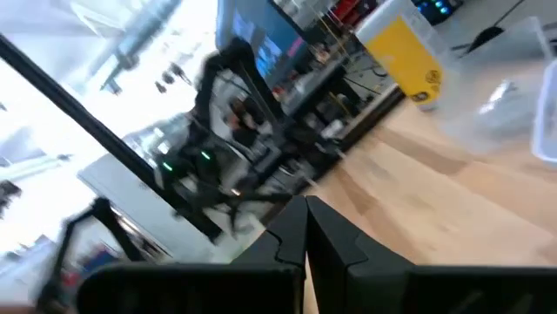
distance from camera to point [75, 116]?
approximately 74 centimetres
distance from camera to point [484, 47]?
approximately 44 centimetres
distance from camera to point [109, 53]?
approximately 366 centimetres
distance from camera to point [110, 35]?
approximately 351 centimetres
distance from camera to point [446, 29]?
approximately 406 centimetres
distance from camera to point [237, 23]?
approximately 122 centimetres
